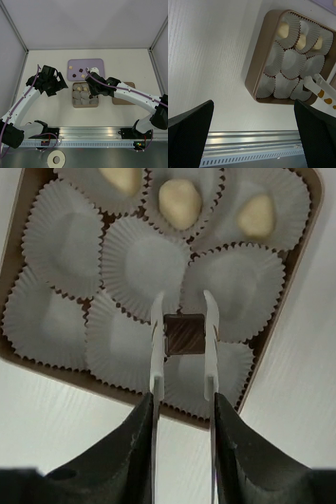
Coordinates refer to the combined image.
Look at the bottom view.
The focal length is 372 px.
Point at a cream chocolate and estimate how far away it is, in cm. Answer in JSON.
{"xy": [180, 202], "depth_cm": 25.8}
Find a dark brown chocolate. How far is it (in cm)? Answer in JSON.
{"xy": [186, 334], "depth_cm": 16.8}
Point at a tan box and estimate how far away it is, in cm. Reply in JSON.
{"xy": [307, 188], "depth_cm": 25.0}
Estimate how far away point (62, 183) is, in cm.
25.8
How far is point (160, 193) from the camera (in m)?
0.259
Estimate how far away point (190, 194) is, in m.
0.259
